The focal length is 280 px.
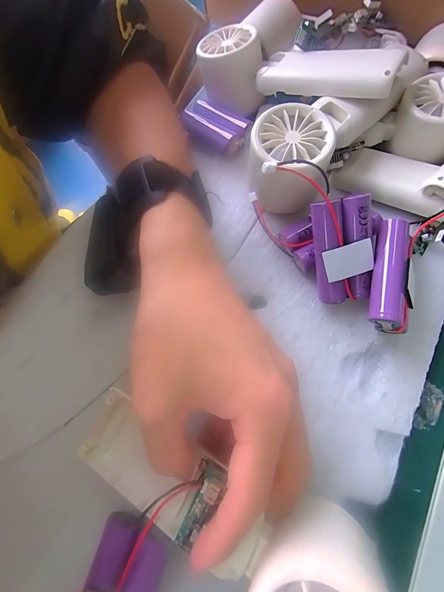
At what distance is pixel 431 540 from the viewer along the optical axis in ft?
0.529

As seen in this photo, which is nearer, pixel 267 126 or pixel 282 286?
pixel 267 126

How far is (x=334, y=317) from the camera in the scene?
0.628 feet

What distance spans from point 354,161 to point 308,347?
0.498 ft

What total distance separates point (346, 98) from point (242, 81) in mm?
105

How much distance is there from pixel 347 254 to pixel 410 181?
89 millimetres

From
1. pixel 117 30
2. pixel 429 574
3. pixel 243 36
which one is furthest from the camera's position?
pixel 243 36

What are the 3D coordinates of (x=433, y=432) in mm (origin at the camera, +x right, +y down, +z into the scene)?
(133, 83, 177)

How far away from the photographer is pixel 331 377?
0.182m

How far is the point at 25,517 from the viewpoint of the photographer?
17.3 cm

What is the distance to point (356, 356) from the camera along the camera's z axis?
184 mm

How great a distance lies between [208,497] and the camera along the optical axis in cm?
14.0

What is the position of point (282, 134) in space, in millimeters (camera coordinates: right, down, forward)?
(40, -106, 170)

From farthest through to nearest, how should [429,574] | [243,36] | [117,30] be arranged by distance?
[243,36] → [117,30] → [429,574]

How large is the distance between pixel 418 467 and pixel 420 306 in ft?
0.323

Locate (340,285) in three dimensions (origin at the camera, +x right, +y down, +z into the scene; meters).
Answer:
(0.077, -0.008, 0.175)

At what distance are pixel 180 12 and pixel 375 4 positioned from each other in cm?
55.3

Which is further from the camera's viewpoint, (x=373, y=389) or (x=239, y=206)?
(x=239, y=206)

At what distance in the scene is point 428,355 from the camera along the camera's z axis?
0.586 feet

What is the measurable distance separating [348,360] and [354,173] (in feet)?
0.468

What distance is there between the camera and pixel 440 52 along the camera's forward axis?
0.197m

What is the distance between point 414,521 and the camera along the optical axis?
0.164 metres
